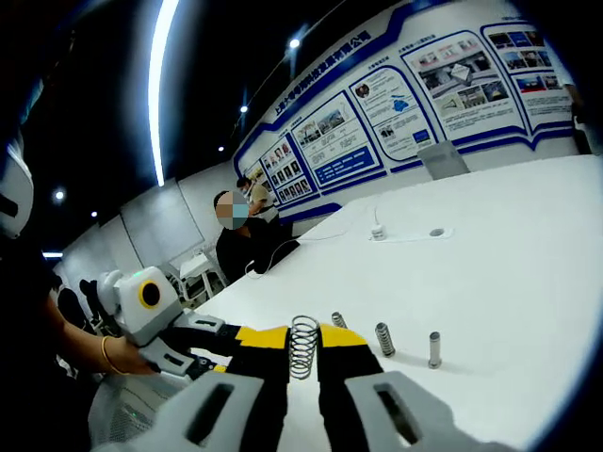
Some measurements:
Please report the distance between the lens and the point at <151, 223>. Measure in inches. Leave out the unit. 139.4
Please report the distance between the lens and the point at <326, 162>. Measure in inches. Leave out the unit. 108.6
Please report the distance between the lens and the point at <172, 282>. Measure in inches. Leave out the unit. 131.1
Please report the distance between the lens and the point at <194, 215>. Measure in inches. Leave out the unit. 165.3
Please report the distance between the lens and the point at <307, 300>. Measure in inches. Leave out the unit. 16.9
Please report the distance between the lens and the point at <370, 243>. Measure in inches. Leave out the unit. 22.1
